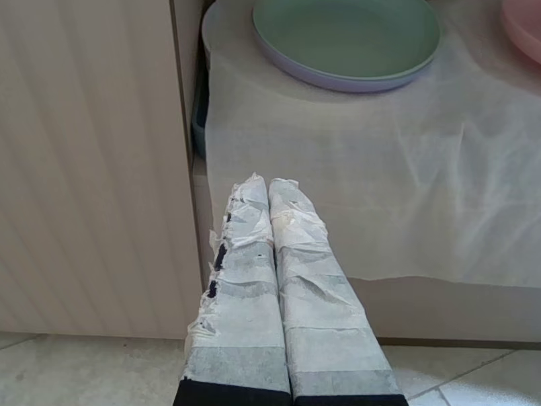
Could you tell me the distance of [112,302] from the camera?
568mm

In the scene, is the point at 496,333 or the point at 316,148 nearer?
the point at 316,148

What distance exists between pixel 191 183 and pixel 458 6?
1.236 ft

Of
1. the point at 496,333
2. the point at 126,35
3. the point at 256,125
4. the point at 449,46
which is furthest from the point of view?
the point at 496,333

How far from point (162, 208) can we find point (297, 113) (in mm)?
157

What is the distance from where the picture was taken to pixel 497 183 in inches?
17.01

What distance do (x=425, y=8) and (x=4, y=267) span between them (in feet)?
1.85

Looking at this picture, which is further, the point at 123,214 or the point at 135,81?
the point at 123,214

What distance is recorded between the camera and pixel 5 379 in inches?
25.47

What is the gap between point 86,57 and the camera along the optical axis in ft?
0.98

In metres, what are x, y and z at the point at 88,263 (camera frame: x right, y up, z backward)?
(-0.216, -0.072, -0.495)

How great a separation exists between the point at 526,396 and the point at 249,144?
632 millimetres

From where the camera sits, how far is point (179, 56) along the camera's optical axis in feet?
1.02

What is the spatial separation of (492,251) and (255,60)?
1.043 ft

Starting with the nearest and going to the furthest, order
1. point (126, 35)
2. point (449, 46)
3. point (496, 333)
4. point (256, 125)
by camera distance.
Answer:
point (126, 35) → point (256, 125) → point (449, 46) → point (496, 333)

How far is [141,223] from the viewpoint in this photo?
17.34 inches

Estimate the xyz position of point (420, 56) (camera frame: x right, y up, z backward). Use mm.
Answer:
(146, 143, -448)

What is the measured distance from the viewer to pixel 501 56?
18.23 inches

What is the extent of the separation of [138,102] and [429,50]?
0.29 m

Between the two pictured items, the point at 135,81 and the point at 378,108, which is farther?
the point at 378,108

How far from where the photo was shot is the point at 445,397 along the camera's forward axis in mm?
697

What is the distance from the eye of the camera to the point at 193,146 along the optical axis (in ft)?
1.34

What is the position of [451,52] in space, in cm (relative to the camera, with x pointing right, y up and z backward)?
(18.3, 15.4, -46.8)
